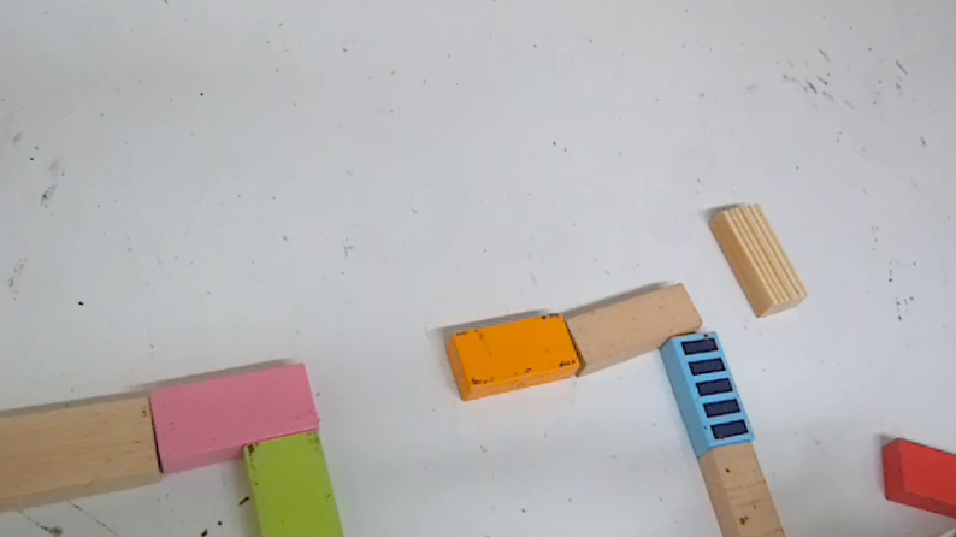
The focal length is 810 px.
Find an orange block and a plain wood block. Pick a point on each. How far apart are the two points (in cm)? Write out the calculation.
Orange block: at (502, 358), depth ≈ 37.1 cm
Plain wood block: at (53, 453), depth ≈ 29.3 cm
Difference across the image ≈ 16.2 cm
Depth difference = 37.1 - 29.3 = 7.8 cm
Distance = √(difference across the image² + depth difference²) = √(16.2² + 7.8²) = 18.0 cm
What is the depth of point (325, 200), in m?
0.39
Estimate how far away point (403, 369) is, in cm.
36.7
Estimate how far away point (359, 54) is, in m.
0.44
